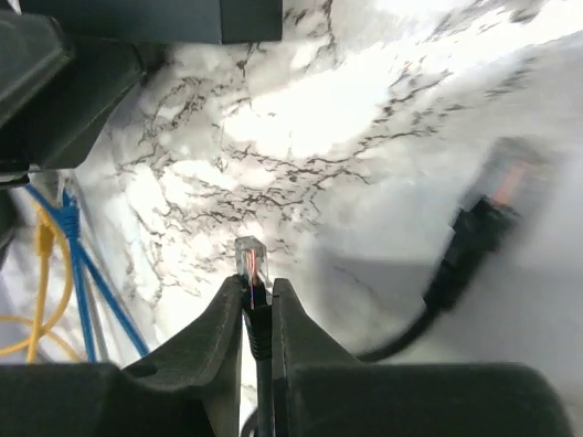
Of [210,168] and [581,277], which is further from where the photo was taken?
[210,168]

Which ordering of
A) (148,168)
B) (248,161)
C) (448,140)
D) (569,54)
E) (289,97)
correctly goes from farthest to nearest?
(148,168) > (248,161) > (289,97) > (448,140) > (569,54)

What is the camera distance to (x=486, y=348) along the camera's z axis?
121 millimetres

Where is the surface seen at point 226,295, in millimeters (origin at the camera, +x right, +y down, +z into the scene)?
(-19, 22, 125)

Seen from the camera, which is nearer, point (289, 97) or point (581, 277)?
point (581, 277)

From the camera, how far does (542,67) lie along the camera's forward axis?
0.094m

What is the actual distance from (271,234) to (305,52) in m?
0.069

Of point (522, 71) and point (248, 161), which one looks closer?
point (522, 71)

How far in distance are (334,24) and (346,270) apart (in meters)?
0.078

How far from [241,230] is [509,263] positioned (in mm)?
106

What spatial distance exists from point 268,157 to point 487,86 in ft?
0.260

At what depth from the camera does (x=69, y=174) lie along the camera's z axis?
0.306 meters

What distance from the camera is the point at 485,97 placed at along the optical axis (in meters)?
0.103

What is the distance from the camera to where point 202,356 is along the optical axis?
0.081m

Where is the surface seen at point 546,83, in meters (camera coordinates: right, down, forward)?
(0.054, -0.029, 0.094)

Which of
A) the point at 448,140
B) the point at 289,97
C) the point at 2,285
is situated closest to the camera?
the point at 448,140

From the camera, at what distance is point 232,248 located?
0.193m

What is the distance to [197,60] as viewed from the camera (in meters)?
0.171

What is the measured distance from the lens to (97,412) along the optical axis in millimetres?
35

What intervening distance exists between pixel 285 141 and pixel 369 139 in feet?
0.113

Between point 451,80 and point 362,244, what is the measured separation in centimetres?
5.6

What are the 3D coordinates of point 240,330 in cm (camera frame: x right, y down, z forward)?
(-1.4, 3.1, 11.7)

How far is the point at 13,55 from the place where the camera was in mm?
136
